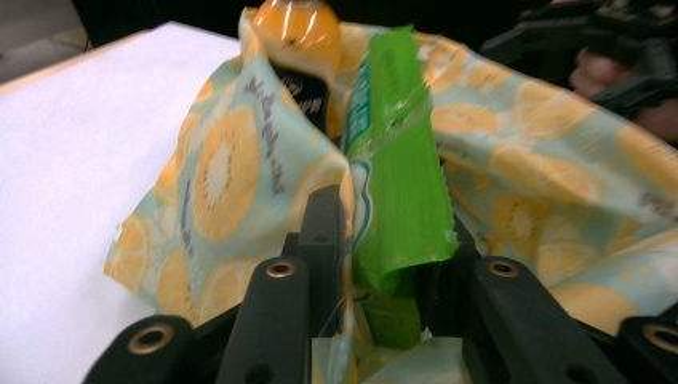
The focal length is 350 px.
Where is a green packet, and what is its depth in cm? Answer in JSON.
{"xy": [405, 237], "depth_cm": 8.0}
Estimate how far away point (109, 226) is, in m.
0.25
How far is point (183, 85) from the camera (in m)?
0.39
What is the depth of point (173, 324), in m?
0.06
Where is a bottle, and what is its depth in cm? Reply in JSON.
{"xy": [295, 23], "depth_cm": 20.0}
